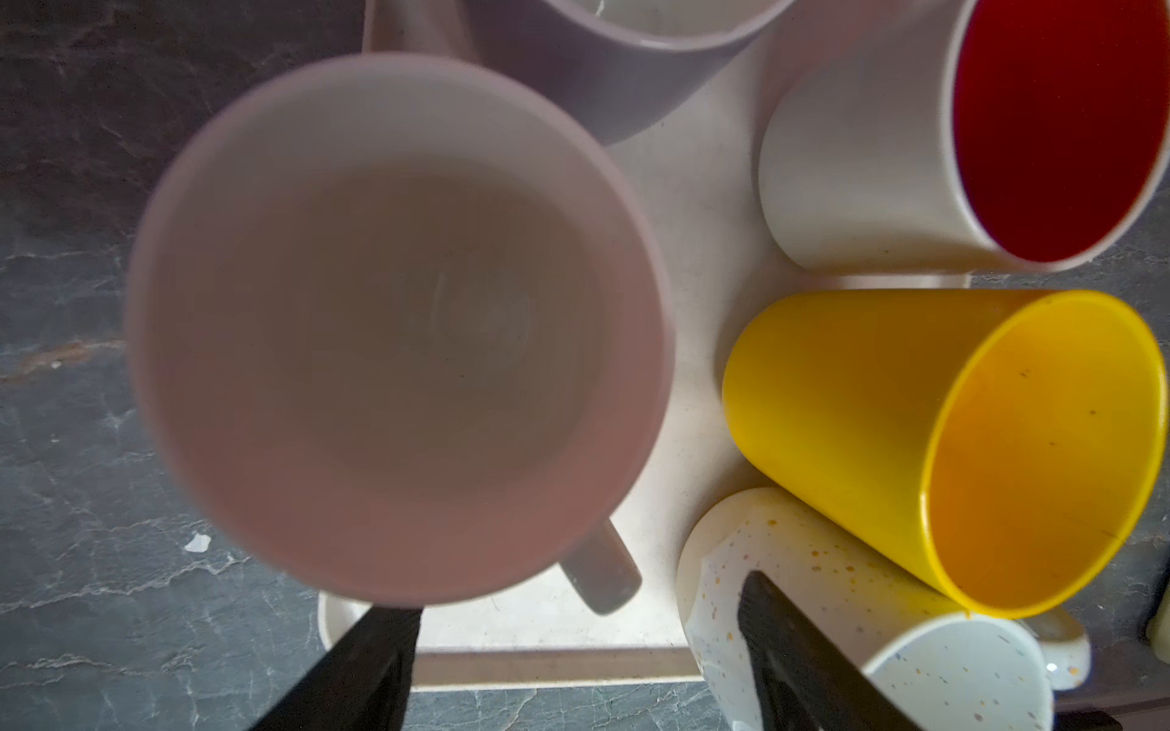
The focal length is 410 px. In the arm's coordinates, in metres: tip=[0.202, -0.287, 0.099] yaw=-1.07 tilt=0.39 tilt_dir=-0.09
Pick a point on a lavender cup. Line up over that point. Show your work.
Lavender cup: at (602, 69)
Spot straight below the gripper: (536, 457)
Gap right in the picture ≈ 0.008 m
Gap up in the picture ≈ 0.110 m
Picture right, in the arm's axes = (cos(yaw), sin(yaw)) = (cos(-1.07), sin(-1.07)) = (0.480, -0.877)
Picture up, in the arm's axes = (-sin(yaw), cos(yaw)) = (0.877, 0.480)
Move = gap right × picture right + gap up × picture up = 0.008 × (0.480, -0.877) + 0.110 × (0.877, 0.480) = (0.100, 0.046) m
New position = tip + move = (0.202, -0.287) + (0.100, 0.046) = (0.302, -0.241) m
Distance to move = √(0.100² + 0.046²) = 0.110 m
Lined up already (within 0.02 m)? 0.110 ≥ 0.02, so no
